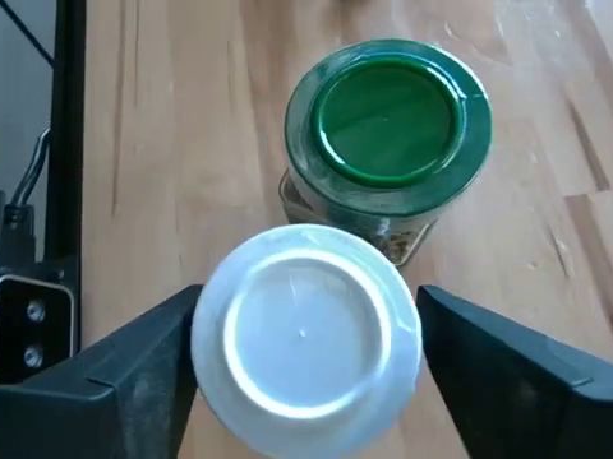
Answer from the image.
Q1. How far off are the gripper fingertips from the green-lidded jar at <388, 121>? No need to be exact.
A1. 5 centimeters in a straight line.

Q2. How far does the white-lidded jar at <304, 334> sit from the gripper fingertips? No need to be exact.
A2. The fingertips are 3 centimeters from the white-lidded jar at <304, 334>.

